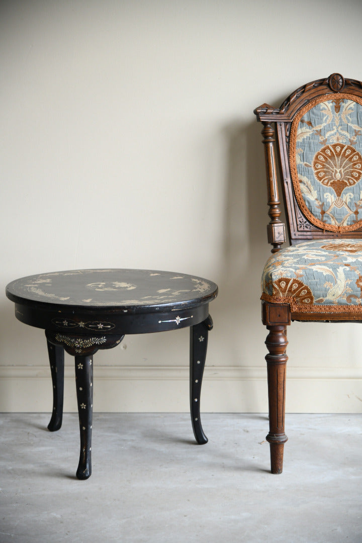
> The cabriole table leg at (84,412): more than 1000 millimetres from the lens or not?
yes
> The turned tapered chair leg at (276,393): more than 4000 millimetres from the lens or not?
no
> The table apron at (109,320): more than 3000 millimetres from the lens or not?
no
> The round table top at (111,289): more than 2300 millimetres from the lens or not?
no
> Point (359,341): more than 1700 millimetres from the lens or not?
yes
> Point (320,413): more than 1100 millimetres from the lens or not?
yes
